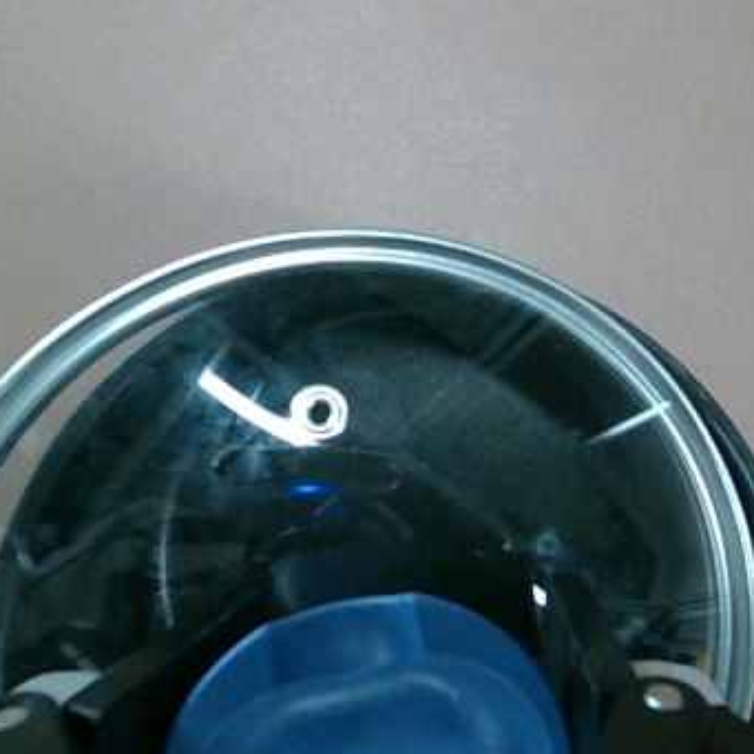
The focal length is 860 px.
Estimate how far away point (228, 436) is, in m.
0.173
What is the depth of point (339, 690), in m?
0.121
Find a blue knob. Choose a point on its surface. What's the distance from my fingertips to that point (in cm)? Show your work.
Where the fingertips would meet: at (401, 610), depth ≈ 16.4 cm
Blue knob: at (372, 710), depth ≈ 11.9 cm
Ahead = object depth - fingertip depth = 11.9 - 16.4 = -4.5 cm
Right of the fingertips ≈ -0.1 cm
Down from the fingertips ≈ -0.3 cm
Total distance = sqrt(ahead^2 + right^2 + down^2) = sqrt((-4.5)^2 + (-0.1)^2 + (-0.3)^2) = 4.5 cm
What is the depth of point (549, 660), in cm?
14.4
